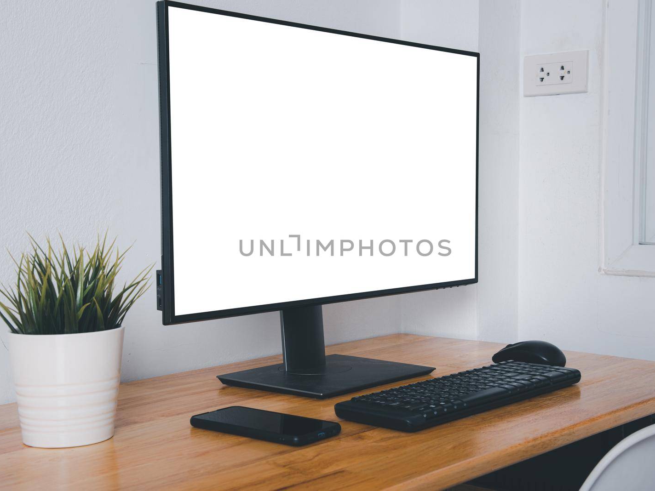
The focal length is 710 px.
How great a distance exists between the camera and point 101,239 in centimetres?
113

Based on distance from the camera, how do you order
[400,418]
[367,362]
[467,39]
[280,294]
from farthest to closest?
[467,39] > [367,362] > [280,294] > [400,418]

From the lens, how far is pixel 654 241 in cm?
147

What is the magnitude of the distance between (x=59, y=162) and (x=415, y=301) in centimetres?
88

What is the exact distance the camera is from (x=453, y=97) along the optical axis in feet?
4.27

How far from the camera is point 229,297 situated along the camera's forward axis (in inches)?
38.3

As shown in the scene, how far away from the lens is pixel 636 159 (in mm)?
1481

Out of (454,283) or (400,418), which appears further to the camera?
(454,283)

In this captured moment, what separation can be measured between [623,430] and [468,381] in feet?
1.10

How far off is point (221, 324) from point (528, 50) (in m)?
0.94

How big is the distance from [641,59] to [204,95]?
98 cm

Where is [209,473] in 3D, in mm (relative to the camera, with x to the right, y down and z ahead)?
(-114, 222, 698)

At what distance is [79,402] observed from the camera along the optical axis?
0.78 meters

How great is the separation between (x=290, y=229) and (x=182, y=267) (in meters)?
0.19

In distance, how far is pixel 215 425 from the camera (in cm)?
85

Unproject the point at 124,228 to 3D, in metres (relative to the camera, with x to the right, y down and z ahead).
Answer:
(-0.33, -0.03, 1.16)

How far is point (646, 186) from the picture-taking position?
148cm

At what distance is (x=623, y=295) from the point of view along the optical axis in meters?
1.51

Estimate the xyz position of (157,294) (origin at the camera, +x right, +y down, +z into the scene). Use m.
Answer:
(-0.21, 0.06, 0.91)

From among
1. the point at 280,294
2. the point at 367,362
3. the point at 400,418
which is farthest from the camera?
the point at 367,362

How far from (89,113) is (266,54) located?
0.31 meters

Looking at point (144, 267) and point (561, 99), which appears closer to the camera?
point (144, 267)

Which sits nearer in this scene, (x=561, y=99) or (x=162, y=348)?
(x=162, y=348)
